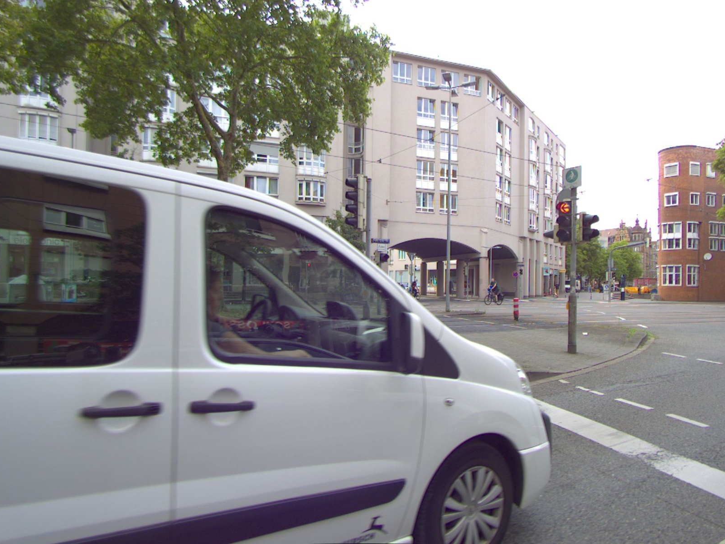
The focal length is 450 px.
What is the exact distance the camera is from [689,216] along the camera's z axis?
170 ft

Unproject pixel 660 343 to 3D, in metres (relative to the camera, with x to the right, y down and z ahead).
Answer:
(6.79, 1.57, 10.06)

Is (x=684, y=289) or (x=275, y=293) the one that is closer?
(x=275, y=293)

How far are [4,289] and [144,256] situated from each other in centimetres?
39

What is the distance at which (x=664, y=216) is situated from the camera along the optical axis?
53.1 metres

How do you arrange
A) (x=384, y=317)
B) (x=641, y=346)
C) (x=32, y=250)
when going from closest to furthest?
(x=32, y=250) < (x=384, y=317) < (x=641, y=346)

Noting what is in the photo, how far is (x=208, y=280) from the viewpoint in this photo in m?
1.60

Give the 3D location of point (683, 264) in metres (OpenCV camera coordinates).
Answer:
(37.55, -0.82, 51.87)

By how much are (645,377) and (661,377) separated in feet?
0.72

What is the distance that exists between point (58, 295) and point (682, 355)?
1027cm

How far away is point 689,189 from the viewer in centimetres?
5222

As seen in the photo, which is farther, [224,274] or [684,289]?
[684,289]

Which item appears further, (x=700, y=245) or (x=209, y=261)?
(x=700, y=245)

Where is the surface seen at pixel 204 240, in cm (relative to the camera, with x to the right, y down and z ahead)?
(-58, -11, 163)

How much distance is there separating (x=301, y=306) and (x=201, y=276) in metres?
1.94

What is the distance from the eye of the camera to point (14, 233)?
4.44 feet

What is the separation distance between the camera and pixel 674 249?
52.2 meters

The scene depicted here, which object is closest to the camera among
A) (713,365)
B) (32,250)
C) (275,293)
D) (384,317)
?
(32,250)

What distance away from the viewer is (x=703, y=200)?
2079 inches

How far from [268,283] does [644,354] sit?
8.22 meters

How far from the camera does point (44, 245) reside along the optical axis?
154cm

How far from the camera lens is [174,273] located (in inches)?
63.0

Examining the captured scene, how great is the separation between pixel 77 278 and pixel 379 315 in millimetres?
1190
